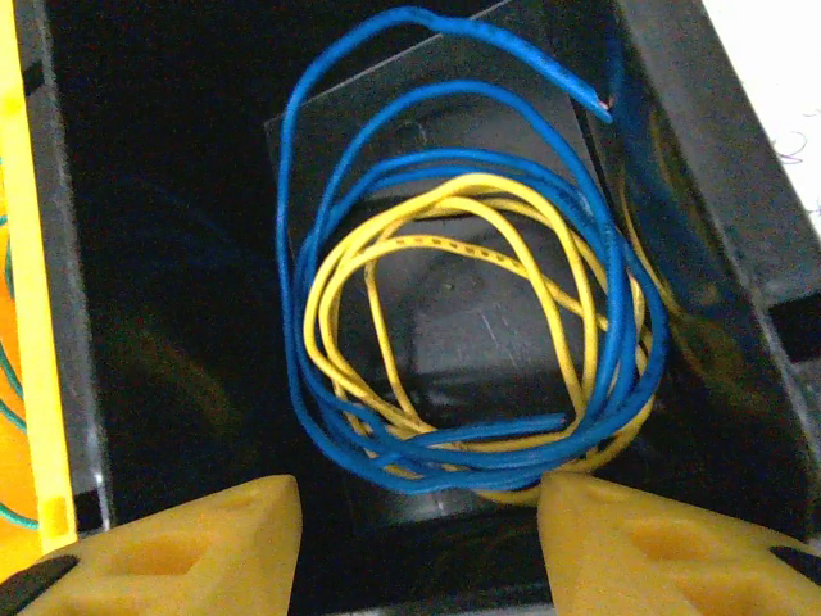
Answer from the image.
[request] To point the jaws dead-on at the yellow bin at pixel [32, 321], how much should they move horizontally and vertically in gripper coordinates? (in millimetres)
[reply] left: 77 mm, up: 27 mm
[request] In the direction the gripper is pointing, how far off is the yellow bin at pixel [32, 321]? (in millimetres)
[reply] 19 mm
